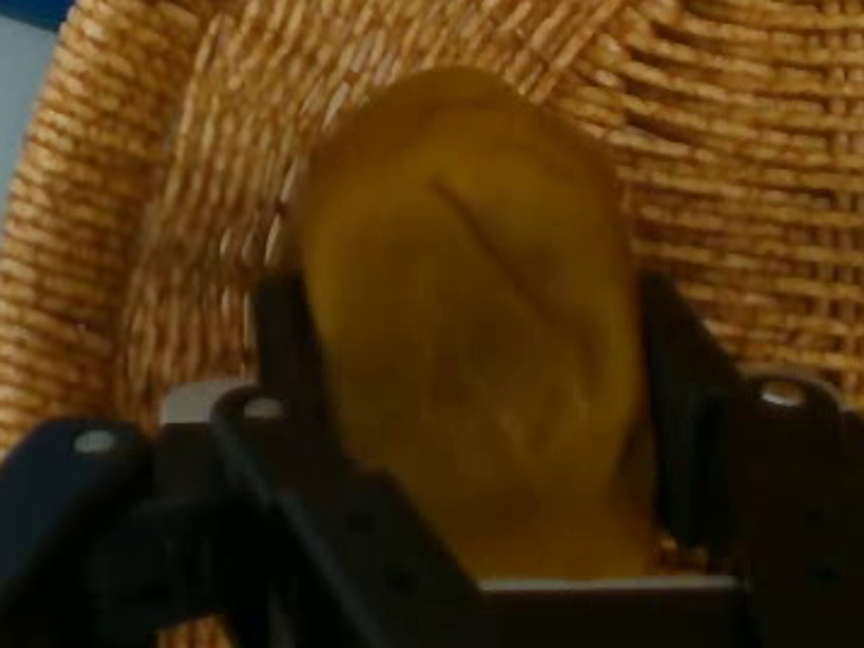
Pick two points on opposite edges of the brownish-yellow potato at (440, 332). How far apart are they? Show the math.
True size ≈ 3.7 cm
Endpoints: (322, 345), (637, 312)
Apparent size = √((637 - 322)² + (345 - 312)²) = 317 px
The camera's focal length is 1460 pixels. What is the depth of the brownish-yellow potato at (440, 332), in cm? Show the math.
Depth = focal length · true size / apparent size = 1460 · 3.7 / 317 = 17.0 cm
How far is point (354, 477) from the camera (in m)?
0.125
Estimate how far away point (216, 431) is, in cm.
14.6
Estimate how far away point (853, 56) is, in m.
0.219
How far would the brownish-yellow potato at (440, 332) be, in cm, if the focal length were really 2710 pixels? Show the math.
Depth = focal length · true size / apparent size = 2710 · 3.7 / 317 = 31.6 cm
